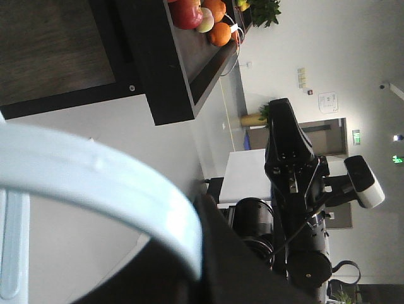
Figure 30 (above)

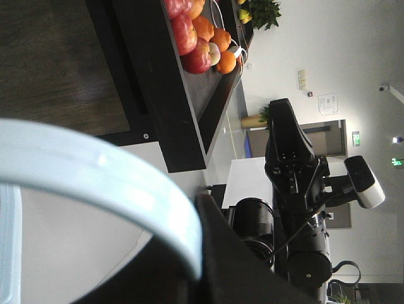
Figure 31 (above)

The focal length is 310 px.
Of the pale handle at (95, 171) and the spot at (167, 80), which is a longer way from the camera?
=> the spot at (167, 80)
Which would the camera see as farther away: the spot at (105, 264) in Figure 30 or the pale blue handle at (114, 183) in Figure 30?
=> the spot at (105, 264) in Figure 30
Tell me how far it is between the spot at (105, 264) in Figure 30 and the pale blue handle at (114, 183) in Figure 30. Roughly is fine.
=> about 180 cm
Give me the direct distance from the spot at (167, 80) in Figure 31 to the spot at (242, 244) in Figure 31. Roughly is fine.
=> about 59 cm
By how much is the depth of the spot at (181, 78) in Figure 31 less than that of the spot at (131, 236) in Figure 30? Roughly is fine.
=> 135 cm
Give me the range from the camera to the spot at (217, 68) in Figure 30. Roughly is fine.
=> about 110 cm
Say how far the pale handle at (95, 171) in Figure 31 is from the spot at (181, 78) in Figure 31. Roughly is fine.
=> about 59 cm
